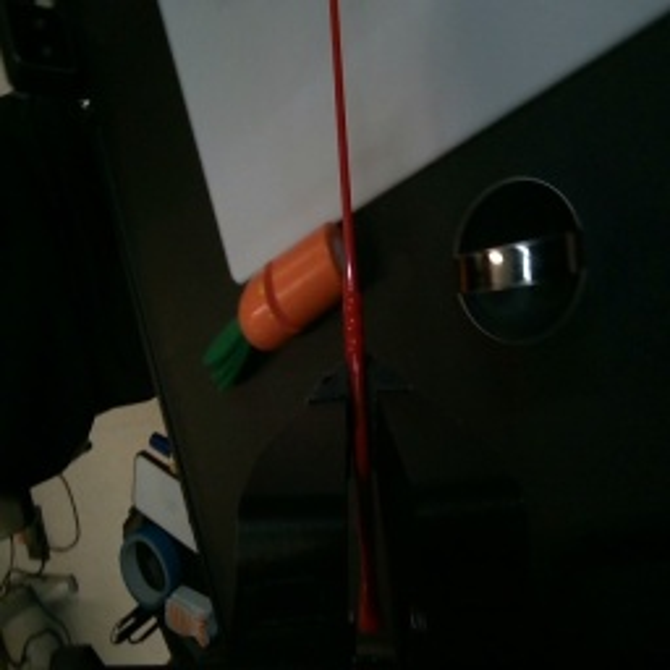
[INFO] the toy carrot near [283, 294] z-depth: 244mm.
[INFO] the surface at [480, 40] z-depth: 206mm.
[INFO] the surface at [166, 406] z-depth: 348mm.
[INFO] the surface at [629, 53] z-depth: 179mm.
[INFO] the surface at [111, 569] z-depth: 1427mm.
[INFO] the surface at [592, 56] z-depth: 185mm.
